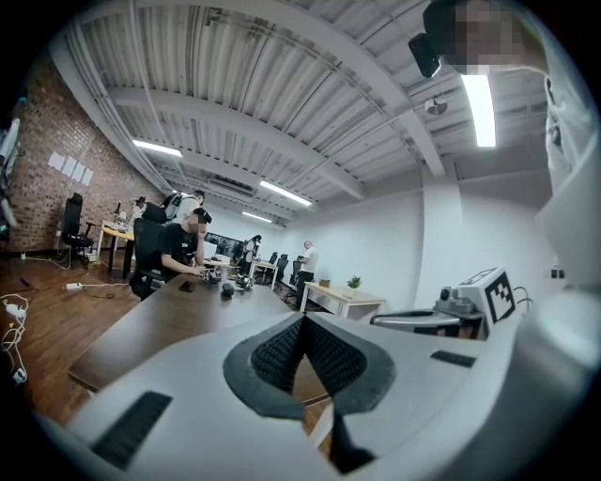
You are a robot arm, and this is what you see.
Order the spot at [330, 155] and the spot at [348, 140] by distance to the camera: which is closest?
The spot at [348, 140].
What's the range from the camera to the spot at [298, 225]? Roughly is fine.
5.2 m.
What distance separates the spot at [332, 264] from the camera? Roughly is fine.
3.3 m.
The spot at [380, 185] is how far from the camera? Roughly is fine.
2.5 m.
